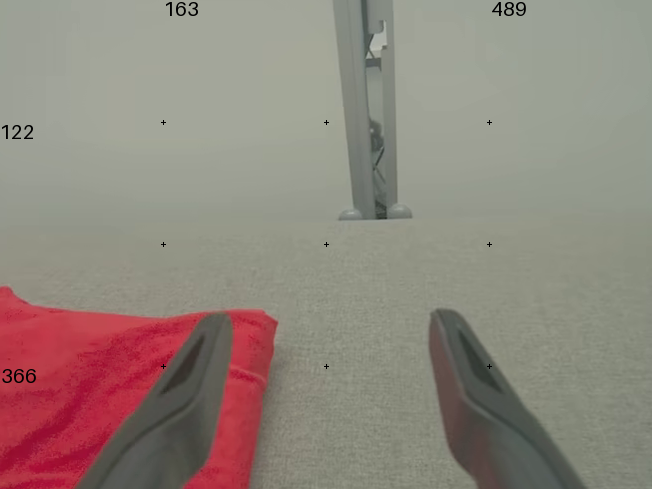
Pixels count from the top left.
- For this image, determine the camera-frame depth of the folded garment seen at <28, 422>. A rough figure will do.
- The camera is 9 inches from the folded garment seen at <28, 422>.
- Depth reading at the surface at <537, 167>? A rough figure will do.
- About 28 inches from the camera.
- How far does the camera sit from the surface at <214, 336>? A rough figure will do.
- The depth is 4 inches.
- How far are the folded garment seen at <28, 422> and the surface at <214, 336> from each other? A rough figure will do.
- My estimate is 8 inches.
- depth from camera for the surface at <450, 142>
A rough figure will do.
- I'd estimate 29 inches.
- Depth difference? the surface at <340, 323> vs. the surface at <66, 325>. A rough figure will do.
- Roughly 2 inches.
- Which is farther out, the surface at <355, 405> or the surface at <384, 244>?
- My answer is the surface at <384, 244>.
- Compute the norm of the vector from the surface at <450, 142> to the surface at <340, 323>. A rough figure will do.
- About 19 inches apart.
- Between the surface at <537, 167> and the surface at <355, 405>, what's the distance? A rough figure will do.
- ~23 inches
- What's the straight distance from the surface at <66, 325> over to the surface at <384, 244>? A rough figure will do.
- roughly 10 inches
